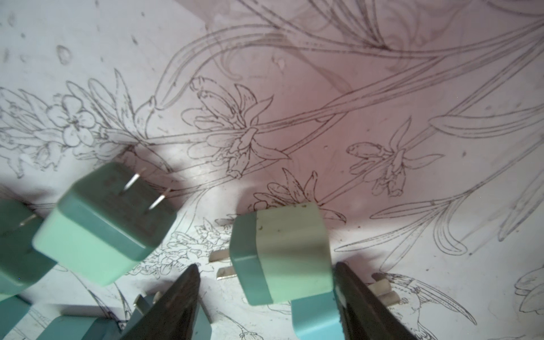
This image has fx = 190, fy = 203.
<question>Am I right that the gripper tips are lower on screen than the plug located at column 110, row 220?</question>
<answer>yes</answer>
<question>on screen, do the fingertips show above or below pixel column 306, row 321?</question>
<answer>above</answer>
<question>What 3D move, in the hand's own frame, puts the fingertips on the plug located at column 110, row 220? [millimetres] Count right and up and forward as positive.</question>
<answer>[-65, +34, -2]</answer>
